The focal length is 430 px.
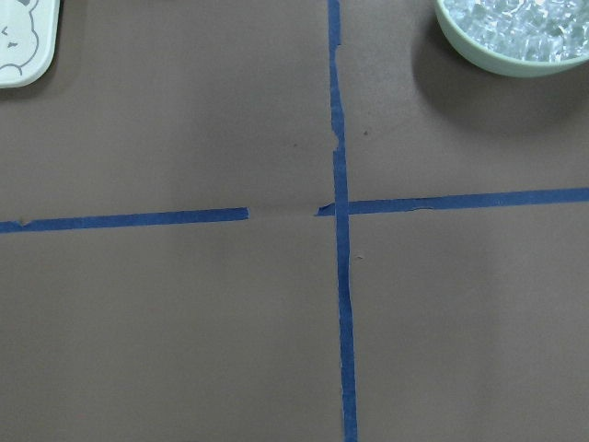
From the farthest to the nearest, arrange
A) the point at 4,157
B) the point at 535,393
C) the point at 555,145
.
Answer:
the point at 4,157 → the point at 555,145 → the point at 535,393

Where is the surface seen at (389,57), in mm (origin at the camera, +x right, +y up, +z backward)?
(74, 128, -335)

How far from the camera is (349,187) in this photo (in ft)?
1.067

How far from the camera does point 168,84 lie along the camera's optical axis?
0.357 metres

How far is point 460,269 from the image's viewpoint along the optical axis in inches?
12.08

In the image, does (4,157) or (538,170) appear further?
(4,157)

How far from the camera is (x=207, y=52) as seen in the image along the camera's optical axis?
14.02 inches

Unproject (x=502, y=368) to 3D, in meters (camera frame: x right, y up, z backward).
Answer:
(0.143, -0.103, -0.294)

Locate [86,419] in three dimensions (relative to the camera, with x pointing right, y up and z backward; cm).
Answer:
(-16.1, -15.4, -32.7)

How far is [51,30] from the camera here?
0.369 m

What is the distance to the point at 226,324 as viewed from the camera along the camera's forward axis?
0.323 m

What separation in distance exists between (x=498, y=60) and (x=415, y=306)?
17.4 centimetres

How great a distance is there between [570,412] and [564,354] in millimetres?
39

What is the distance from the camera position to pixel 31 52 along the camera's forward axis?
1.228 feet

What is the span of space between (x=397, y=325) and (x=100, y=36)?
34.6 centimetres

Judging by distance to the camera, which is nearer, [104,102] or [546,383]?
[546,383]

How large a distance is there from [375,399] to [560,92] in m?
0.263

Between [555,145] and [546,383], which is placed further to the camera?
[555,145]

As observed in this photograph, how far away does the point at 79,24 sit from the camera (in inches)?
14.81

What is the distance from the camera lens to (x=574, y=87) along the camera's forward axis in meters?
0.314

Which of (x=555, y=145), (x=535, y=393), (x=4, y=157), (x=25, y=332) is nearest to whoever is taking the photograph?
(x=535, y=393)

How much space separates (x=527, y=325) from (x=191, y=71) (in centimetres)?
32.3

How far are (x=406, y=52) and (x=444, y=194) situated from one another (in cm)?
11.7
